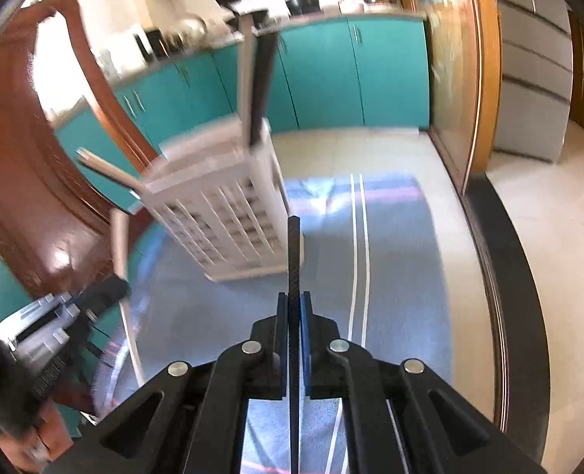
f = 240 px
- How far does the surface at (x=234, y=306) lie from the point of view of this shot? Reply in plain English.
- 27 cm from the camera.
- How far back from the lens is the surface at (x=256, y=220)? Reply in plain English.
- The depth is 24 cm.
- What distance is there between the surface at (x=280, y=360) and the surface at (x=336, y=317)? Reply in plain English.
- My estimate is 17 cm.
- From the camera's point of view, how much farther is the surface at (x=276, y=436) than the surface at (x=328, y=359)? Reply in plain English.
- I'd say 8 cm.
